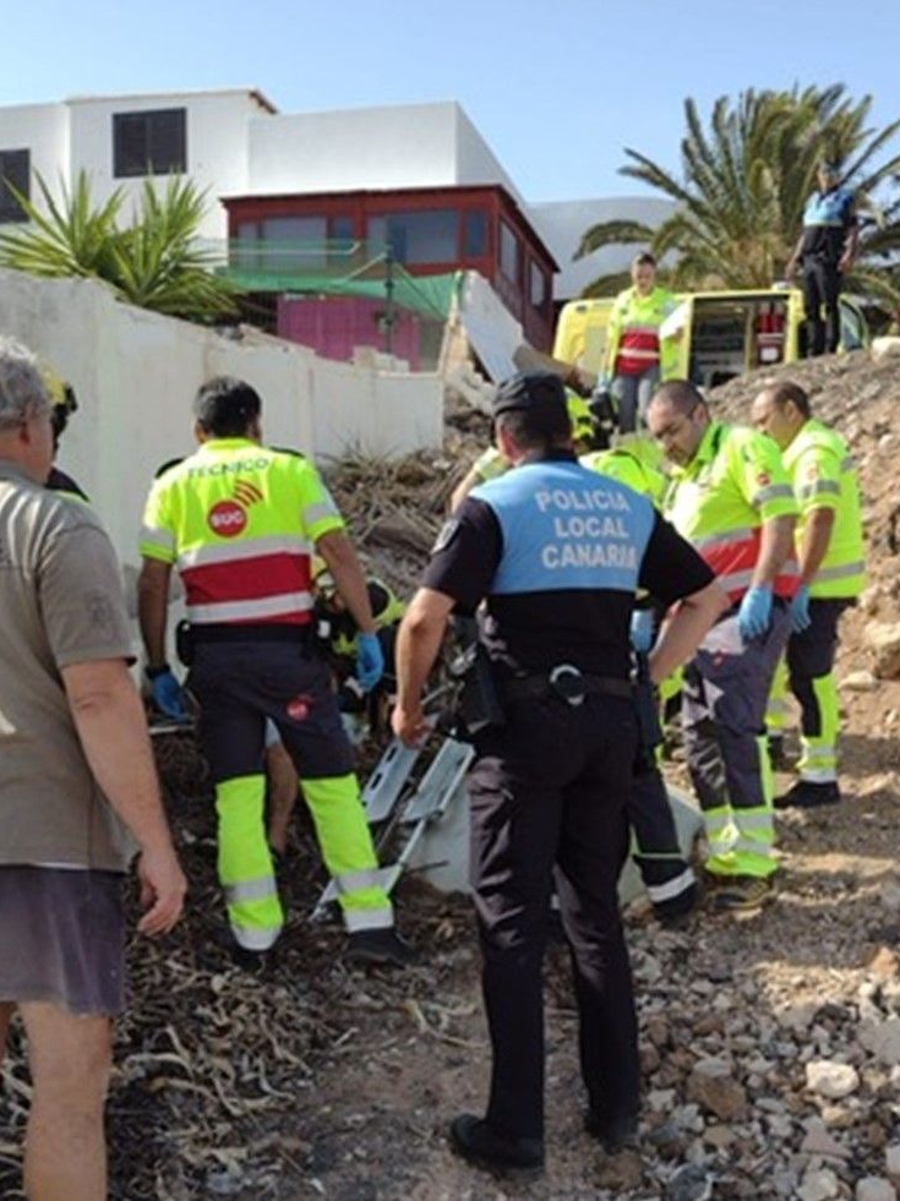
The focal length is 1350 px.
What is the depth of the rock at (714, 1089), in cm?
318.9
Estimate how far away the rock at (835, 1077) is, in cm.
322.1
